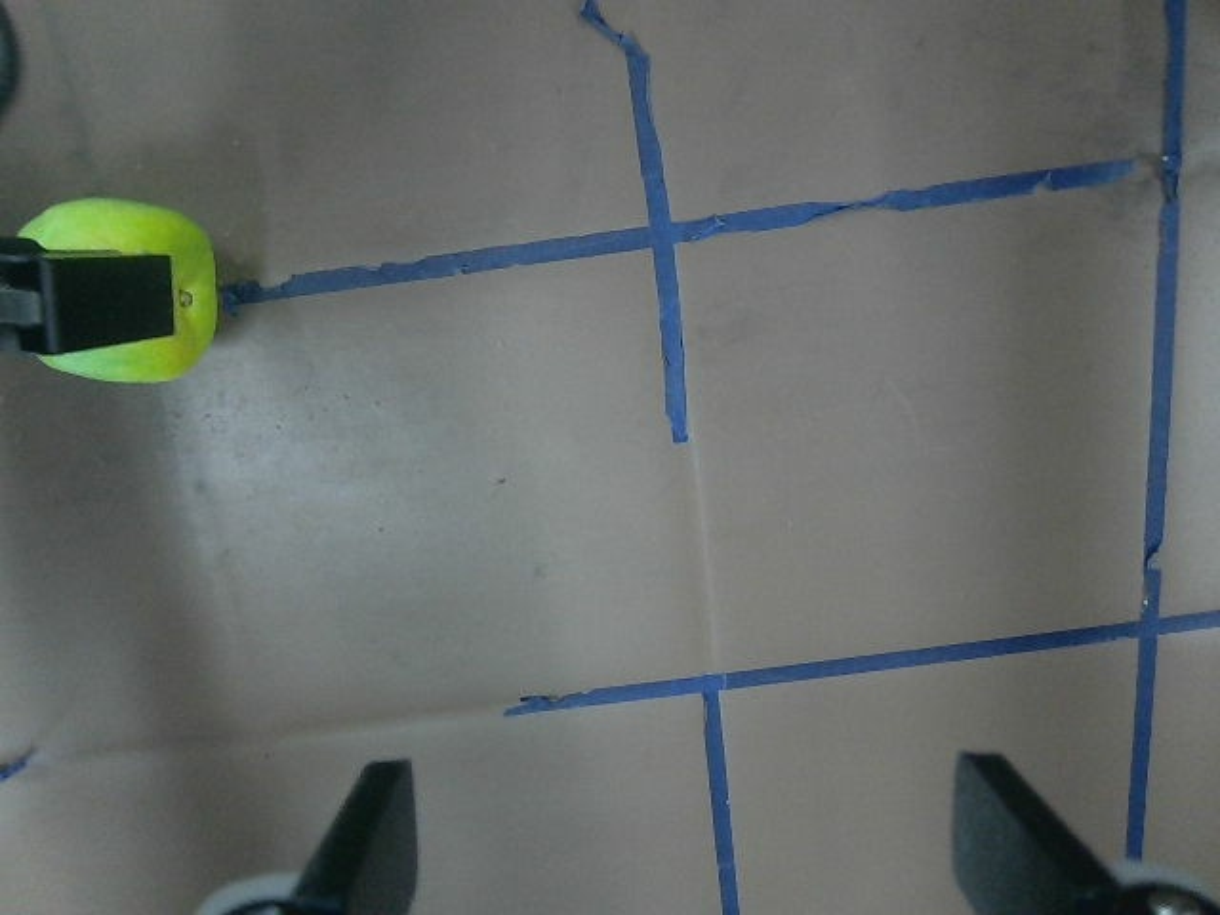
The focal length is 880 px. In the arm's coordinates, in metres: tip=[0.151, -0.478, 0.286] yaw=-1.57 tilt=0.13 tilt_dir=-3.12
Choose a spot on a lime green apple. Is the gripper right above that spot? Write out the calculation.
Lime green apple: at (96, 223)
Going straight down, the gripper lands at: (637, 445)
Error right in the image ≈ -0.217 m
Error up in the image ≈ 0.107 m
Image right, in the arm's axes = (cos(yaw), sin(yaw)) = (cos(-1.57), sin(-1.57)) = (0.001, -1.000)
Image up, in the arm's axes = (-sin(yaw), cos(yaw)) = (1.000, 0.001)
Move = error right × image right + error up × image up = -0.217 × (0.001, -1.000) + 0.107 × (1.000, 0.001) = (0.107, 0.217) m
Target = tip + move = (0.151, -0.478) + (0.107, 0.217) = (0.258, -0.261) m
Distance to move = √(0.107² + 0.217²) = 0.242 m
Lined up (within 0.02 m)? 0.242 ≥ 0.02, so no
